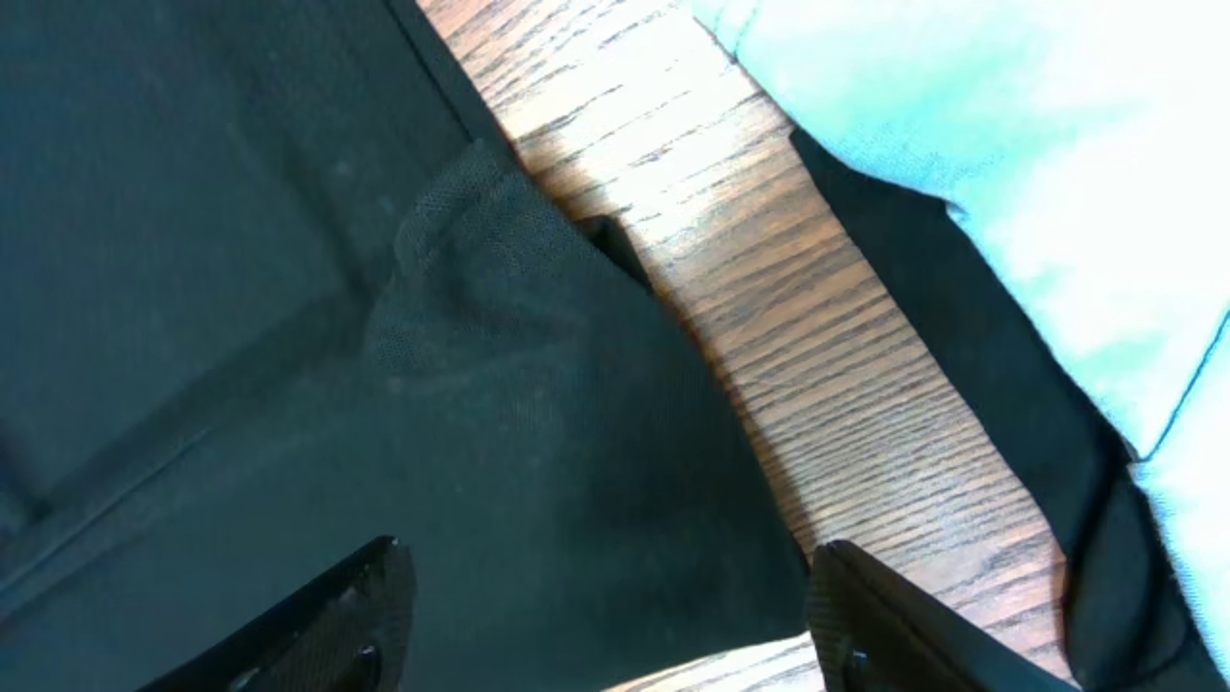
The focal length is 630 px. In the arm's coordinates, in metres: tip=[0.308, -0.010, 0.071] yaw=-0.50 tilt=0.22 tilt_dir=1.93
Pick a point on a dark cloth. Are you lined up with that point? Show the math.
Dark cloth: at (335, 356)
Where the gripper would land: (658, 393)
Error right in the picture ~ -0.096 m
Error up in the picture ~ 0.003 m
Picture right, in the arm's axes = (cos(yaw), sin(yaw)) = (cos(-0.50), sin(-0.50)) = (0.878, -0.479)
Picture up, in the arm's axes = (-sin(yaw), cos(yaw)) = (0.479, 0.878)
Move = error right * picture right + error up * picture up = -0.096 * (0.878, -0.479) + 0.003 * (0.479, 0.878) = (-0.083, 0.049) m
Goal = tip + move = (0.308, -0.010) + (-0.083, 0.049) = (0.225, 0.039) m
Length of the move = sqrt((-0.083)**2 + 0.049**2) = 0.096 m
Lined up (within 0.02 m)? 0.096 >= 0.02, so no
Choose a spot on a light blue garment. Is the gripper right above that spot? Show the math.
Light blue garment: at (1034, 108)
Where the gripper would land: (658, 393)
Error right in the picture ~ 0.075 m
Error up in the picture ~ 0.071 m
Picture right, in the arm's axes = (cos(yaw), sin(yaw)) = (cos(-0.50), sin(-0.50)) = (0.878, -0.479)
Picture up, in the arm's axes = (-sin(yaw), cos(yaw)) = (0.479, 0.878)
Move = error right * picture right + error up * picture up = 0.075 * (0.878, -0.479) + 0.071 * (0.479, 0.878) = (0.100, 0.026) m
Goal = tip + move = (0.308, -0.010) + (0.100, 0.026) = (0.408, 0.016) m
Length of the move = sqrt(0.100**2 + 0.026**2) = 0.103 m
Lined up (within 0.02 m)? 0.103 >= 0.02, so no
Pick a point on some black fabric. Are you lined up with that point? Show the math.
Black fabric: at (1134, 642)
Where the gripper would land: (658, 393)
Error right in the picture ~ 0.122 m
Error up in the picture ~ -0.055 m
Picture right, in the arm's axes = (cos(yaw), sin(yaw)) = (cos(-0.50), sin(-0.50)) = (0.878, -0.479)
Picture up, in the arm's axes = (-sin(yaw), cos(yaw)) = (0.479, 0.878)
Move = error right * picture right + error up * picture up = 0.122 * (0.878, -0.479) + (-0.055) * (0.479, 0.878) = (0.081, -0.107) m
Goal = tip + move = (0.308, -0.010) + (0.081, -0.107) = (0.389, -0.117) m
Length of the move = sqrt(0.081**2 + (-0.107)**2) = 0.134 m
Lined up (within 0.02 m)? 0.134 >= 0.02, so no
